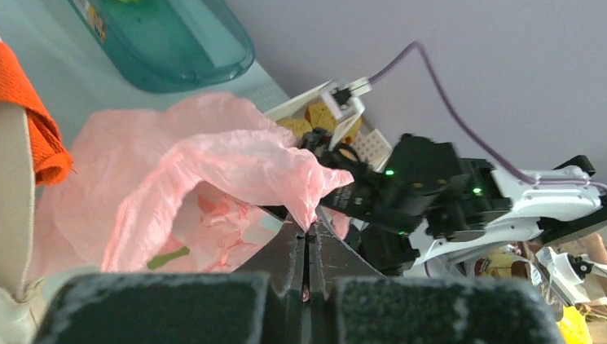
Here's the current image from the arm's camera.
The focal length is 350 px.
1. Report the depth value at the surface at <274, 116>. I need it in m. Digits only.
0.634
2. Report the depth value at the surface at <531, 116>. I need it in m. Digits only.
0.655
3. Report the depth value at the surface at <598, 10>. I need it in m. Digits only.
0.537
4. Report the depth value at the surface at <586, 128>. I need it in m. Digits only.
0.625
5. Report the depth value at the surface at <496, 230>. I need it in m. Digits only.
0.497
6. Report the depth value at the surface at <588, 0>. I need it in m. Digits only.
0.537
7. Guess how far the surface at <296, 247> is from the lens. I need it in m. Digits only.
0.097
